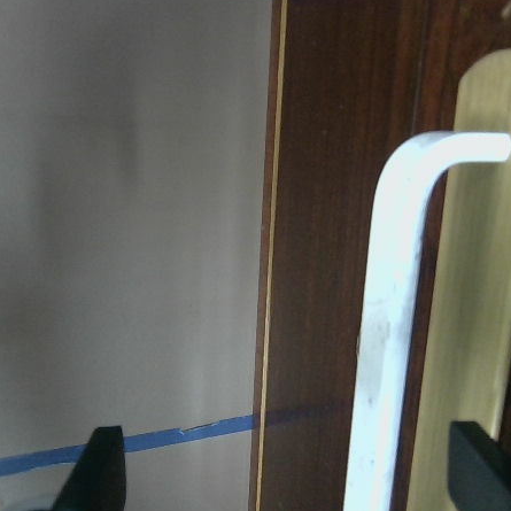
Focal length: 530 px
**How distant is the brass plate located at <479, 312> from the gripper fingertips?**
6.9 cm

